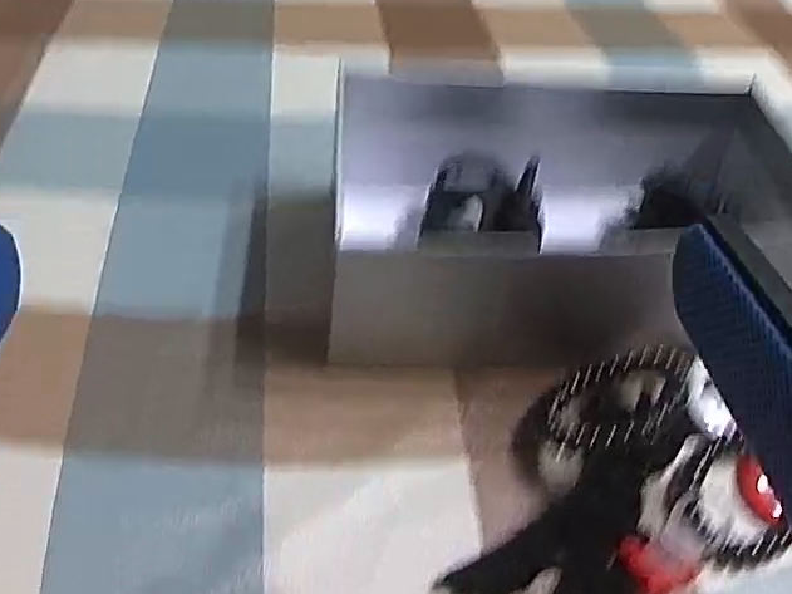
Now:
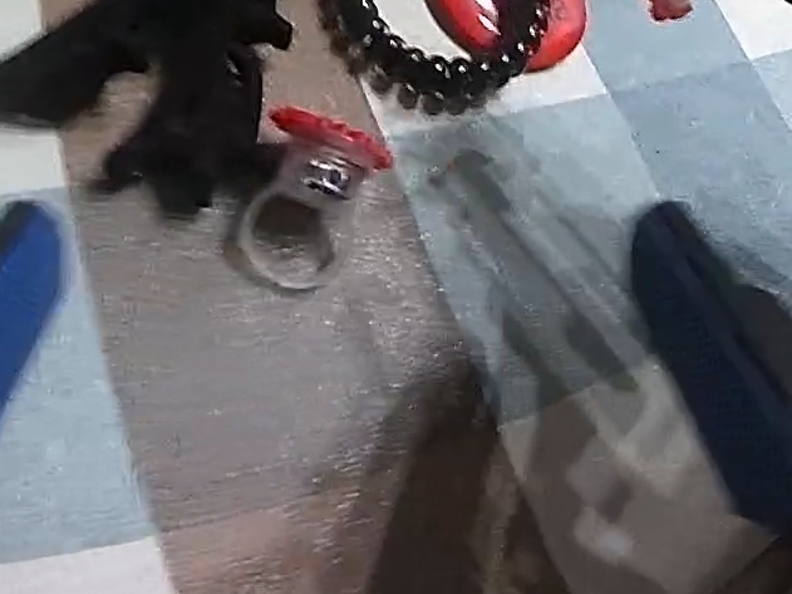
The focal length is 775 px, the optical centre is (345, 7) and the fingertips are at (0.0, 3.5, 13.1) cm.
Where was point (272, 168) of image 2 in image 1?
out of view
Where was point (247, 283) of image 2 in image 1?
out of view
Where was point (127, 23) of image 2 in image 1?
[541, 543]
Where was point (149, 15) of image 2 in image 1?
[556, 537]
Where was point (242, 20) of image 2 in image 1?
[618, 535]
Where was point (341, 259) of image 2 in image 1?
out of view
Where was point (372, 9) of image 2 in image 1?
[701, 508]
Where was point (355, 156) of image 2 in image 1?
out of view
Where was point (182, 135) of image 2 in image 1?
out of view
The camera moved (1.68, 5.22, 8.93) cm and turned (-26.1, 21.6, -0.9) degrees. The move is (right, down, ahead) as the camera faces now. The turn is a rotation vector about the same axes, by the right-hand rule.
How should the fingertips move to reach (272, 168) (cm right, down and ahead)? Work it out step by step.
Match in image 1: out of view, so can't triangulate
Estimated depth: about 13.5 cm
Right of the camera = (x - centre x) * depth / focal length = (272 - 345) * 13.5 / 775 = -1.3 cm
Down from the camera = (y - centre y) * depth / focal length = (168 - 7) * 13.5 / 775 = 2.8 cm
From the fingertips = (right, down, depth) - fingertips = (-1.3, 2.8, 13.5) - (0.0, 3.5, 13.1) = (-1.3, -0.7, 0.4) cm
Between the fingers? maybe
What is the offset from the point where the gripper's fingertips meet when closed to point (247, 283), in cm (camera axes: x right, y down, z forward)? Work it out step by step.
Match in image 1: out of view, so can't triangulate
Estimated depth: about 12.9 cm
Right of the camera: about -1.7 cm
Down from the camera: about 4.8 cm
From the fingertips = (right, down, depth) - fingertips = (-1.7, 4.8, 12.9) - (0.0, 3.5, 13.1) = (-1.7, 1.3, -0.2) cm
Between the fingers? maybe
